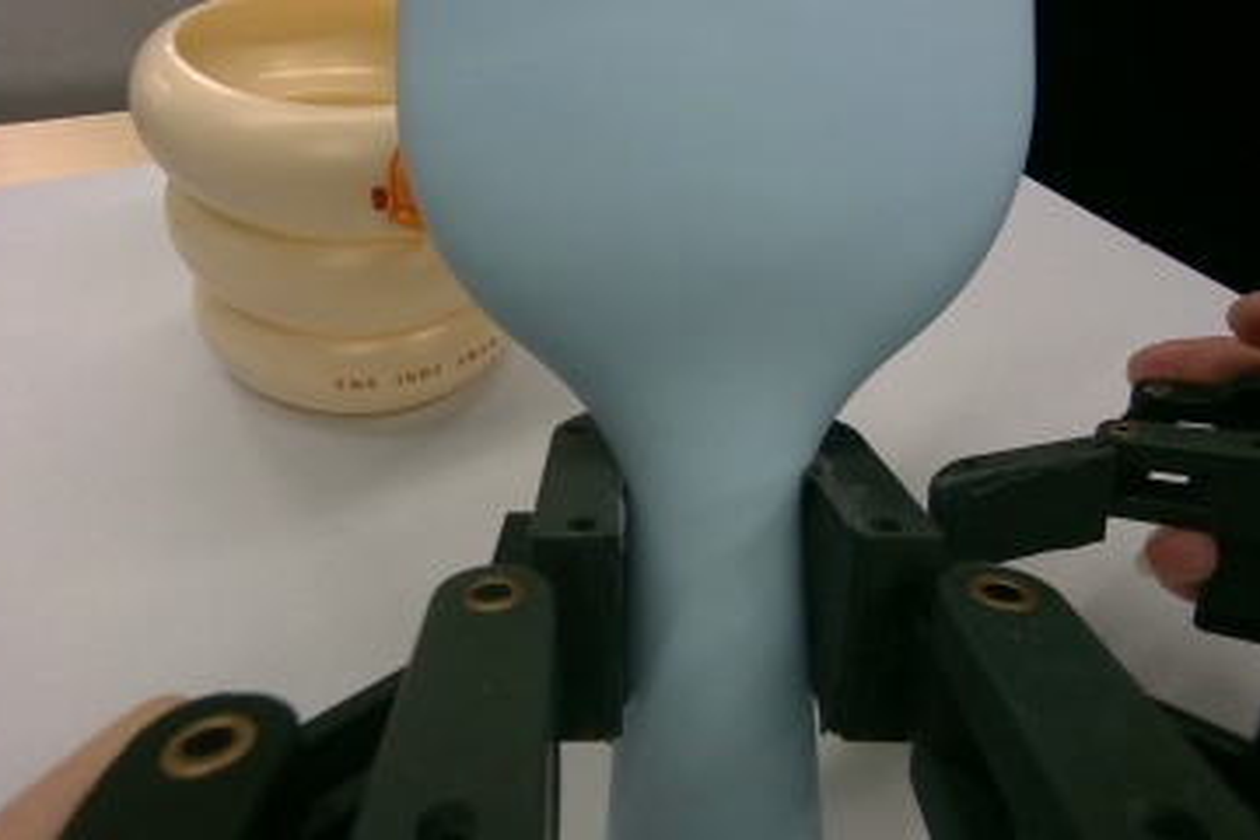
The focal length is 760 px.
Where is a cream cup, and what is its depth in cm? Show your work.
Pixel: (376, 376)
Edges: (210, 343), (485, 367)
Apparent size = sqrt((485 - 210)**2 + (367 - 343)**2) = 276 px
Real size ~ 8.4 cm
Distance from the camera = focal length * real size / apparent size = 760 * 8.4 / 276 = 23.1 cm
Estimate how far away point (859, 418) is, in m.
0.29
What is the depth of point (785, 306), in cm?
8.4
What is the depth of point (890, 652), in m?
0.08
